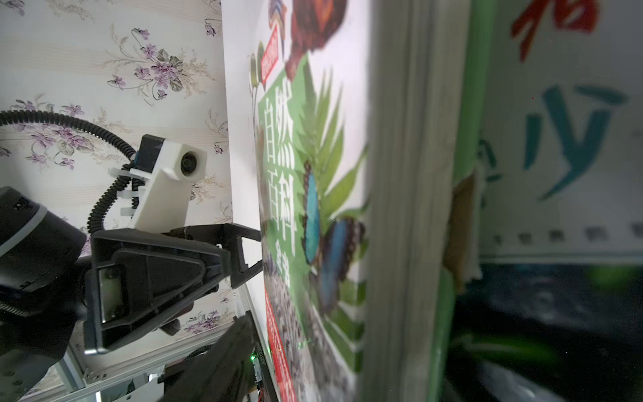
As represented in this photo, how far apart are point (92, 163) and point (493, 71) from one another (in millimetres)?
653

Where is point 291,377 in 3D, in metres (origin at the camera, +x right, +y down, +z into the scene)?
(-0.019, 0.091, 0.123)

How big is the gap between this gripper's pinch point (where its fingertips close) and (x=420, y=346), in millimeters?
44

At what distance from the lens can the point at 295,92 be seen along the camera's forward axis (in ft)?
0.256

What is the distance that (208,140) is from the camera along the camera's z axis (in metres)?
0.537

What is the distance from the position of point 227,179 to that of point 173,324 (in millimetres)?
420

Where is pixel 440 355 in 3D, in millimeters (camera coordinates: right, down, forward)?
(33, 42, 64)

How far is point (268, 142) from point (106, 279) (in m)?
0.123

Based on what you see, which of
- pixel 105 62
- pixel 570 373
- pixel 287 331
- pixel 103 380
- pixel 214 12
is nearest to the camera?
pixel 570 373

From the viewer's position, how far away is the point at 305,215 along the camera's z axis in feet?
0.273

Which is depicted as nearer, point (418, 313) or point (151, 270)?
point (418, 313)

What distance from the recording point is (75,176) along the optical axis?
450 mm

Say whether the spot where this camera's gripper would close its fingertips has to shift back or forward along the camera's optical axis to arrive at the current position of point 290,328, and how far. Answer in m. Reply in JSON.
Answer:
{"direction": "forward", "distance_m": 0.023}

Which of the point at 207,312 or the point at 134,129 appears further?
the point at 207,312

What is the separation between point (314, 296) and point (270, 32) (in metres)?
0.105

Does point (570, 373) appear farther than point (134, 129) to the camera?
No

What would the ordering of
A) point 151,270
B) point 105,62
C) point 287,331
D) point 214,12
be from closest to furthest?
point 287,331
point 151,270
point 105,62
point 214,12

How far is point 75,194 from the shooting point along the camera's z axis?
0.457 m

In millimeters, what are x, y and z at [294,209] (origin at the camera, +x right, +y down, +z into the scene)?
(-13, 4, 94)

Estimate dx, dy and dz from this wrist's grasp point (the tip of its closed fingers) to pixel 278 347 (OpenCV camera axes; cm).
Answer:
(-3.1, 4.4, 5.9)

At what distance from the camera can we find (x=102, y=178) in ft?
1.542

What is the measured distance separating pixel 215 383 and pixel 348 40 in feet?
0.319

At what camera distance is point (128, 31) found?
1.359ft

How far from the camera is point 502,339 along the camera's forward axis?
2.66 inches

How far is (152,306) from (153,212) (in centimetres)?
8.3

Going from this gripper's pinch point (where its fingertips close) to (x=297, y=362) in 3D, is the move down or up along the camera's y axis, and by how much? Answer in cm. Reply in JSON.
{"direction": "down", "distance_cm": 2.6}

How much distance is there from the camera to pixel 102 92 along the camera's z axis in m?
0.427
